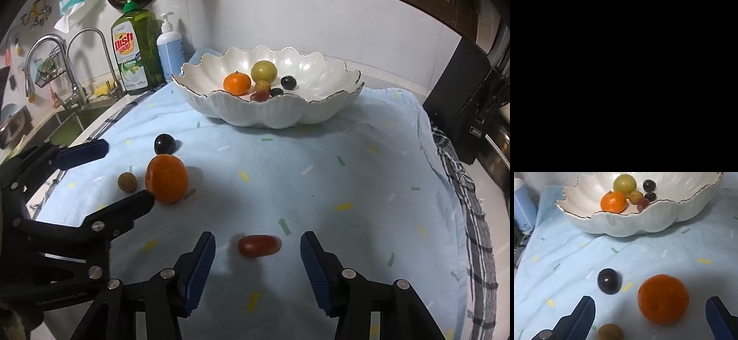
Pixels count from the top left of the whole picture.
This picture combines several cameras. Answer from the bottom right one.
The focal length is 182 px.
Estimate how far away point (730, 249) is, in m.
0.208
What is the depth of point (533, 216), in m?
0.339
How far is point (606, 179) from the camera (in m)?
0.379
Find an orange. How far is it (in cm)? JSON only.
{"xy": [663, 299], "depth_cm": 14.1}
